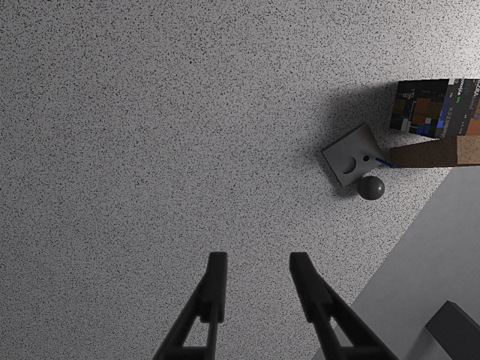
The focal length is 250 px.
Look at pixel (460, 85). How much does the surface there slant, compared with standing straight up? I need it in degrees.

about 90 deg

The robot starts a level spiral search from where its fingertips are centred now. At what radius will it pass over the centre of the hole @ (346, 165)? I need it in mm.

about 178 mm

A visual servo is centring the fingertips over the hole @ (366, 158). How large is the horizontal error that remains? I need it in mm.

about 205 mm

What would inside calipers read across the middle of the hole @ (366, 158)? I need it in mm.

about 10 mm

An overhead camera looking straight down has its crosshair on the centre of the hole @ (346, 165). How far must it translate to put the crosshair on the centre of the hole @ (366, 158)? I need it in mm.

about 31 mm

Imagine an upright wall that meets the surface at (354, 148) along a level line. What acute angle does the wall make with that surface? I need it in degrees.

about 90 deg

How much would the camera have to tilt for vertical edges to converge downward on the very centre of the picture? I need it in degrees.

about 20 deg

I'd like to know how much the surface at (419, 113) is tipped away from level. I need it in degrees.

about 90 deg

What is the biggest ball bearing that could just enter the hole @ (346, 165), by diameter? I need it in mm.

about 30 mm

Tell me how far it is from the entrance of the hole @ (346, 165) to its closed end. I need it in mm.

about 8 mm

